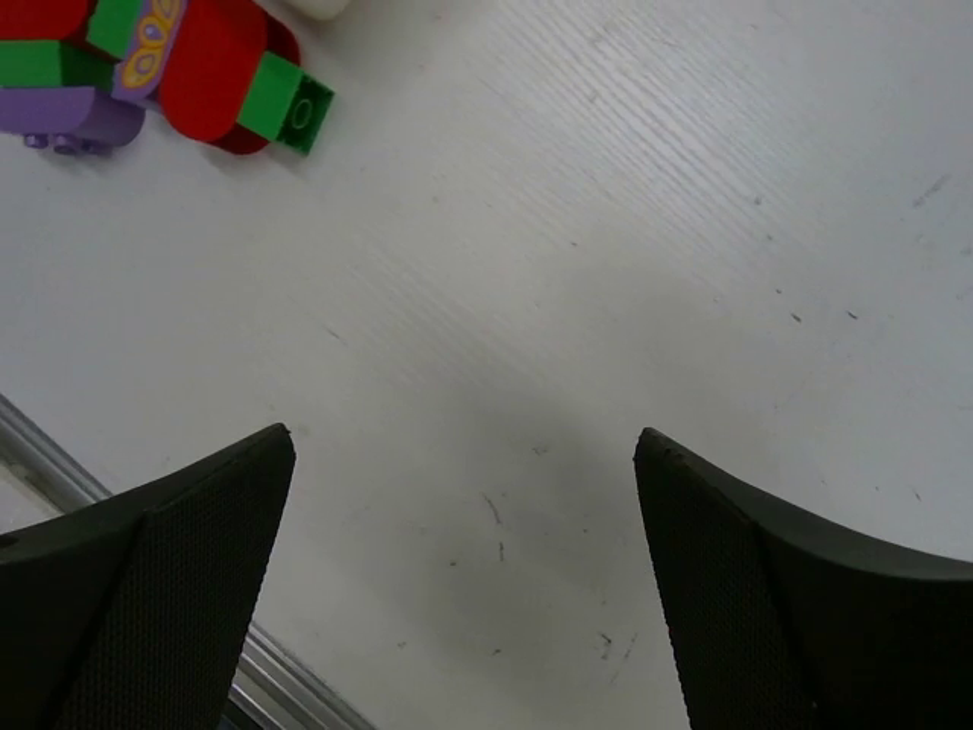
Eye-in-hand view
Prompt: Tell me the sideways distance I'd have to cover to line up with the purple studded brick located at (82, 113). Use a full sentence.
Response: The lateral shift required before the jaws line up with the purple studded brick located at (82, 113) is 6.9 inches to the left.

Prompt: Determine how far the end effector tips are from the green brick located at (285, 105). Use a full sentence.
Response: The separation between the fingertips and the green brick located at (285, 105) measures 7.0 inches.

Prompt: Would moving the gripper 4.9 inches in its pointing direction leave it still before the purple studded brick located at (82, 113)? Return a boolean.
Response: true

